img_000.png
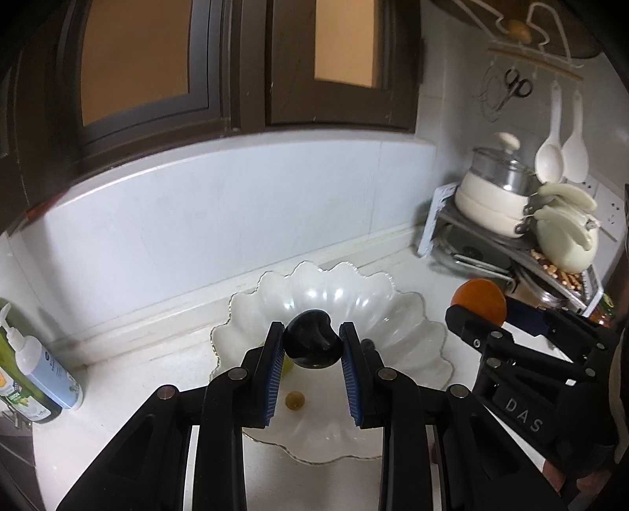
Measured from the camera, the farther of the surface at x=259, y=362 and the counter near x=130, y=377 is the counter near x=130, y=377.
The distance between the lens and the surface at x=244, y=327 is 30.2 cm.
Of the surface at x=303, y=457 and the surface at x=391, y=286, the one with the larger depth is the surface at x=391, y=286.
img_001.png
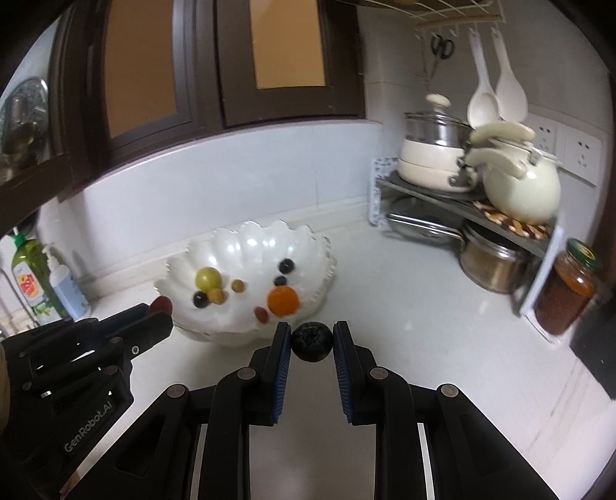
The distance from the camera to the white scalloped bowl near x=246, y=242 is 45.2 cm.
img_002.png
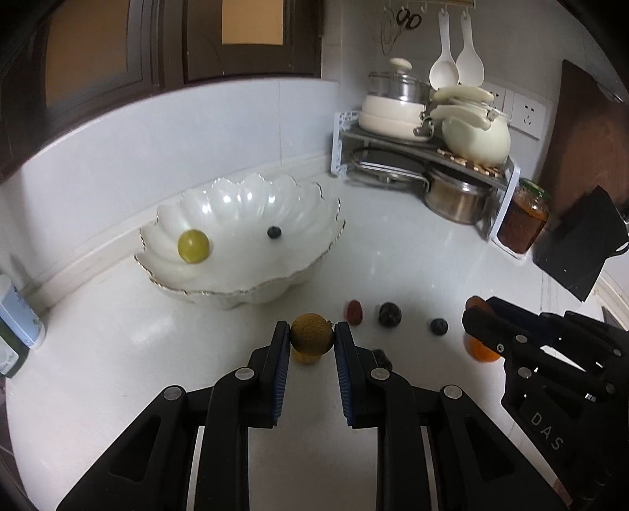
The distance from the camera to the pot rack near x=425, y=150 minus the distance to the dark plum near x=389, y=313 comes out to 15.0 cm.
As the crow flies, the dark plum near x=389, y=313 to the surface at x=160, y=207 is 35.8 cm.
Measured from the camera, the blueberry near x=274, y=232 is 35.6 cm away.
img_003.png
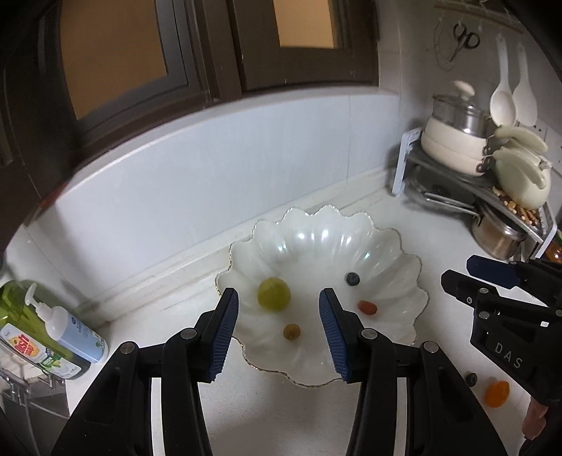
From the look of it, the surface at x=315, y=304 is 30.5 cm from the camera.
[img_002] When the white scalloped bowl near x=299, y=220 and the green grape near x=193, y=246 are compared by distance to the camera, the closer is the green grape.
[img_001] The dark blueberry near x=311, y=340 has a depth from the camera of 11.2 cm.
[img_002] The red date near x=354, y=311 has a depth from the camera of 25.9 cm.
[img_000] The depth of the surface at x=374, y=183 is 39.7 cm.
